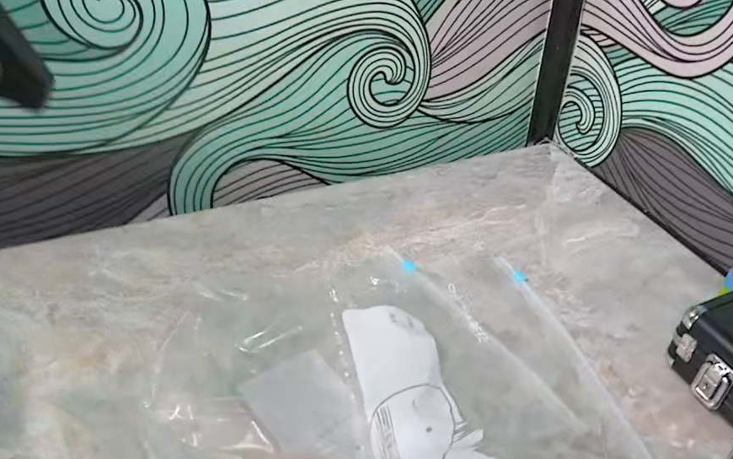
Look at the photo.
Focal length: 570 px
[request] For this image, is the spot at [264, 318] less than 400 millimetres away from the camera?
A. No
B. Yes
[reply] A
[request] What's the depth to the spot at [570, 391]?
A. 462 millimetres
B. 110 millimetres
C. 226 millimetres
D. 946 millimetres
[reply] A
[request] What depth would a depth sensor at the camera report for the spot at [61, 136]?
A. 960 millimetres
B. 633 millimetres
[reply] B
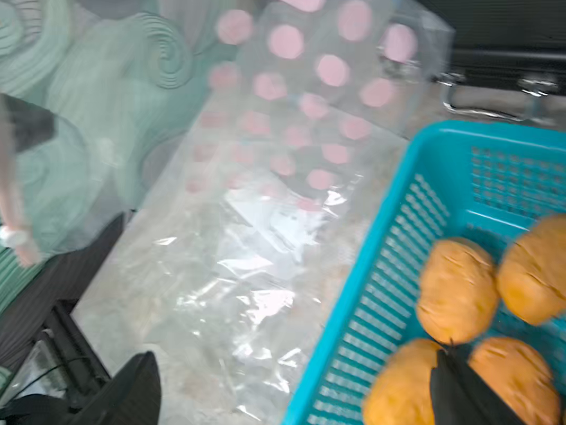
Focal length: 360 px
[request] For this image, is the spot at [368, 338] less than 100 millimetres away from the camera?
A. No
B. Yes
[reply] A
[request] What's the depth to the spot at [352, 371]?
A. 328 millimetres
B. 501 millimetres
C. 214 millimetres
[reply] A
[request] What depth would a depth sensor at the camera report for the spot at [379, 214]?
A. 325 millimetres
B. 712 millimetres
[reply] A
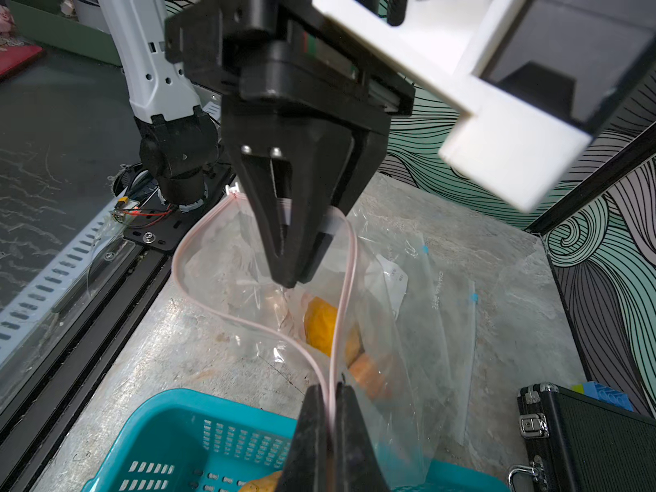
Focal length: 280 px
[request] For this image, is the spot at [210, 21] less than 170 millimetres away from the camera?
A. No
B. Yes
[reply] B
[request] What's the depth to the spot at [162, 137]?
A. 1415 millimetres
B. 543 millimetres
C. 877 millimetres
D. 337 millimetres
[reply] D
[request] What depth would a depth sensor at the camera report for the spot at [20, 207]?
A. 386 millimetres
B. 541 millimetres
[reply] A
